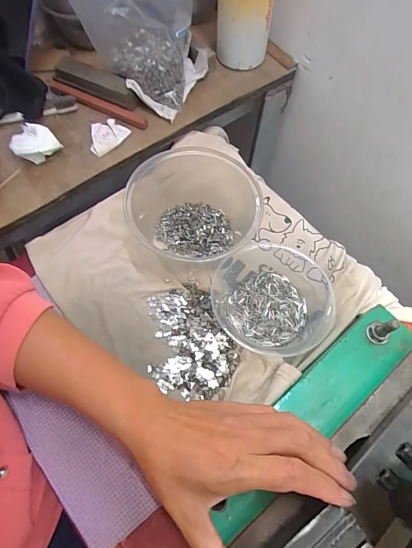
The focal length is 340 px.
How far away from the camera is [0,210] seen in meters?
0.40

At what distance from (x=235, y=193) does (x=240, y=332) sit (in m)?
0.19

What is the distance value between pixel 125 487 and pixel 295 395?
0.587 feet

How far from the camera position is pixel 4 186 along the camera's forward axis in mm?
413

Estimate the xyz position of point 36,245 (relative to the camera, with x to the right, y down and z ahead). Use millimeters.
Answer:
(-205, -34, 415)

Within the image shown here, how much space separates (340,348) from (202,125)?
1.133ft

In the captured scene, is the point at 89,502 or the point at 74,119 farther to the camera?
the point at 74,119

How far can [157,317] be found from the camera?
0.38 meters

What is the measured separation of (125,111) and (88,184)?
0.11m

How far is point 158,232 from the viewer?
16.82 inches

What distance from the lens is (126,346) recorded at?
364mm

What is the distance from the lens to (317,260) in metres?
0.42

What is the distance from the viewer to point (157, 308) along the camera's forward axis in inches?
15.01

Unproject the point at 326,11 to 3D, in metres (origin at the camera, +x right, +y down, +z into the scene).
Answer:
(0.145, -0.316, 0.413)

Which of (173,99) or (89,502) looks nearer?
(89,502)

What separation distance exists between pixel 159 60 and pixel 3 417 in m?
0.43

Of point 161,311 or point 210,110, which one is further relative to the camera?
point 210,110

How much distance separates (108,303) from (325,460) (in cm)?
26.3

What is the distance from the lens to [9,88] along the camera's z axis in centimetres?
44.7

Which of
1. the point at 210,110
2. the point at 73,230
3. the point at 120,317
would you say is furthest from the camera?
the point at 210,110

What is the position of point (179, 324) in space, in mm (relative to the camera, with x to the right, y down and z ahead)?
(-29, 55, 373)

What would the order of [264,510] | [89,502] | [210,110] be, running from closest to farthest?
1. [264,510]
2. [89,502]
3. [210,110]

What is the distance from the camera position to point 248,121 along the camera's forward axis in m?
0.58
